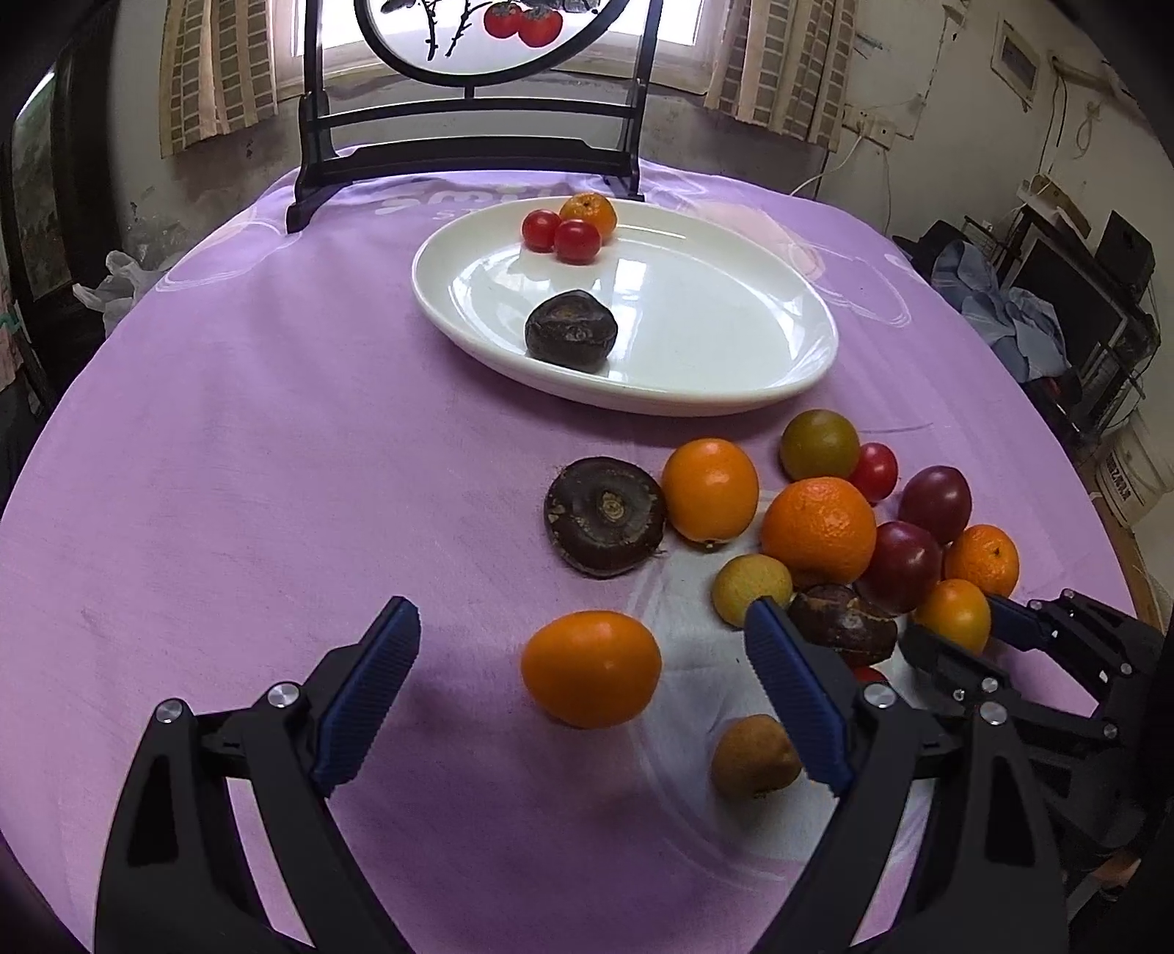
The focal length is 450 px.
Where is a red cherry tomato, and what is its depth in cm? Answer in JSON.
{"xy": [577, 240], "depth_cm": 27.3}
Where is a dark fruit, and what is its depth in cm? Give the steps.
Position in the image: (605, 511)
Opposite edges: (551, 541), (659, 487)
Size in pixels = sqrt((659 - 551)**2 + (541 - 487)**2) = 121 px
Physical size ~ 4.2 cm
Depth = focal length * physical size / size in pixels = 450 * 4.2 / 121 = 15.6 cm
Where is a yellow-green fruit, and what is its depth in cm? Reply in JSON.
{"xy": [748, 577], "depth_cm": 14.0}
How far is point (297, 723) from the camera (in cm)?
6.2
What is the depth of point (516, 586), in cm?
15.1
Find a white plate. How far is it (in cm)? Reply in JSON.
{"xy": [723, 329], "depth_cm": 25.8}
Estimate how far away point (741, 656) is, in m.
0.14
